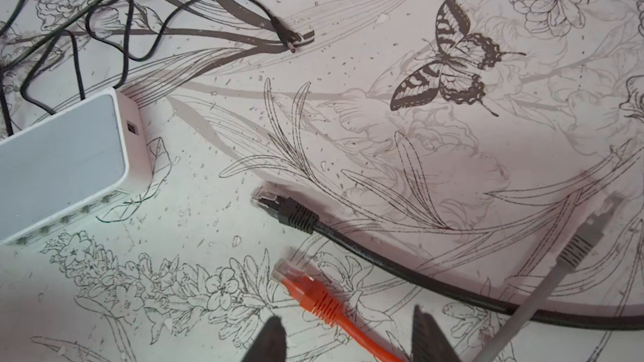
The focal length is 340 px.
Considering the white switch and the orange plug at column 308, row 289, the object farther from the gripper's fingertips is the white switch.
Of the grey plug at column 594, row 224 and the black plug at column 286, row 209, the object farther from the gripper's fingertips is the grey plug.
